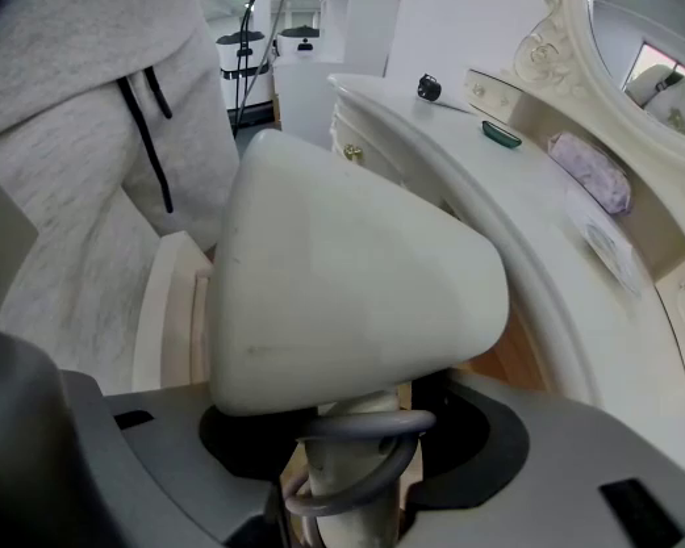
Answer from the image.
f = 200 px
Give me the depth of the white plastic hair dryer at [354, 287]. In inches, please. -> Around 2.4 in.
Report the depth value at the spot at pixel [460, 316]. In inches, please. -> Depth: 3.0 in.
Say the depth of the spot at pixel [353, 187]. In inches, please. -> 2.6 in or so.
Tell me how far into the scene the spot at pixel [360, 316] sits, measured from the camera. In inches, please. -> I'd estimate 2.4 in.
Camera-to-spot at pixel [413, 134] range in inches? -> Depth: 6.2 in.
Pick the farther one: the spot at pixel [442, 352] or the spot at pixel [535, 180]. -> The spot at pixel [535, 180], by depth.
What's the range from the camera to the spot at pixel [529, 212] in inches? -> It's roughly 3.8 in from the lens.
